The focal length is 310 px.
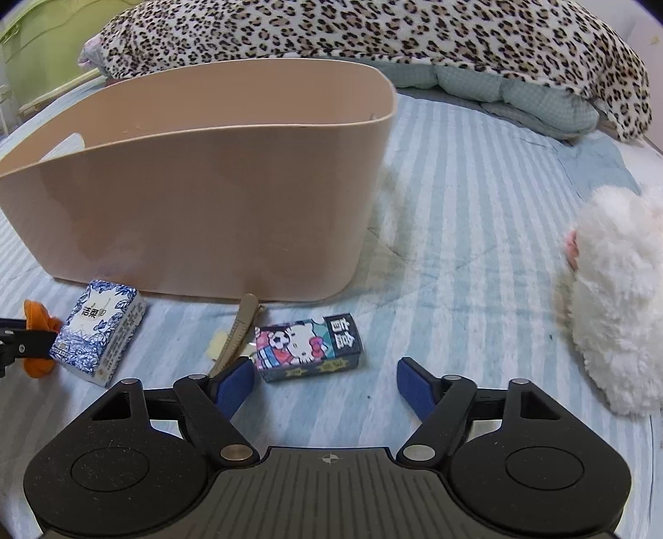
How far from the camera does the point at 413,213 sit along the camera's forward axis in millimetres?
254

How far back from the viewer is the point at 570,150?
1.427 feet

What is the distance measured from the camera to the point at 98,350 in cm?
13.5

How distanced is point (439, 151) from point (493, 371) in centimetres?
28.7

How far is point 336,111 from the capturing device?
0.253 metres

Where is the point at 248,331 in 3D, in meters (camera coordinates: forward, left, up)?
(0.173, 0.048, -0.023)

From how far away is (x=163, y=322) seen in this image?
0.175 meters

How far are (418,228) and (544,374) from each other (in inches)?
5.86

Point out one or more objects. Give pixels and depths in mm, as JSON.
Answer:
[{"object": "cartoon box", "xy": [308, 345], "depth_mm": 148}]

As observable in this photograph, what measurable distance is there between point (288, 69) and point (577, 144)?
0.622 m

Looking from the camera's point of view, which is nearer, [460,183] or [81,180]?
[81,180]

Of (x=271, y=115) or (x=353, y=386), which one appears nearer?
(x=353, y=386)

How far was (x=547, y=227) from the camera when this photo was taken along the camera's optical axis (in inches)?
10.30

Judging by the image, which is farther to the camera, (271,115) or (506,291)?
(271,115)

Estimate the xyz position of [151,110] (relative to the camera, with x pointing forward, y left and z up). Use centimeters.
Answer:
(24.9, 19.3, 19.3)

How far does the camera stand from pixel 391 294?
0.199 m

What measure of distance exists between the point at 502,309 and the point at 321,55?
0.586 metres

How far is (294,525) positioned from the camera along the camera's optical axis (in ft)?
0.128
